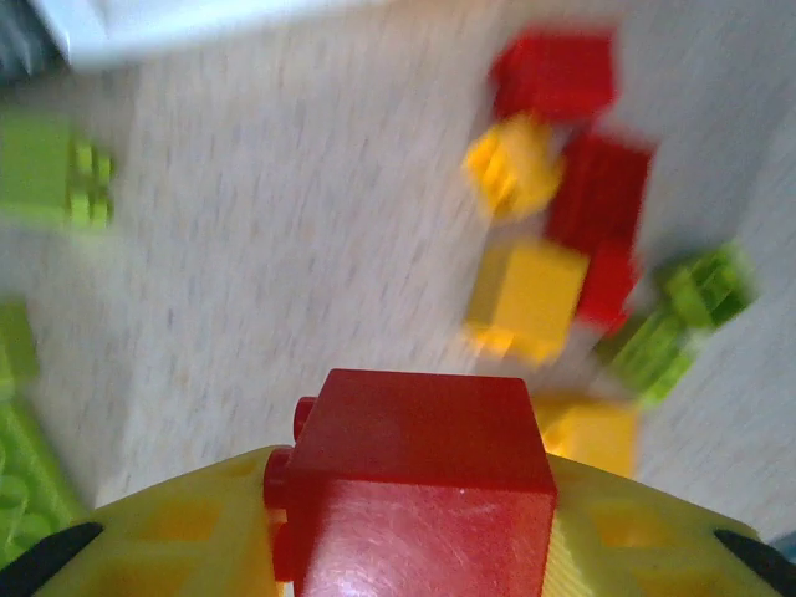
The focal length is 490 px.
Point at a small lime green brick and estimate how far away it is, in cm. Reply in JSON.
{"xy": [709, 286], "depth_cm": 21.4}
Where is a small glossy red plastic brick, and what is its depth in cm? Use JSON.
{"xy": [554, 74], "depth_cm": 18.5}
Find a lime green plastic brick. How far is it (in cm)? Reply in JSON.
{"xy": [51, 167], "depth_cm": 15.1}
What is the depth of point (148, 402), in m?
0.188
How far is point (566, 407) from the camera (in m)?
0.196
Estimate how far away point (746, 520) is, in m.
0.244
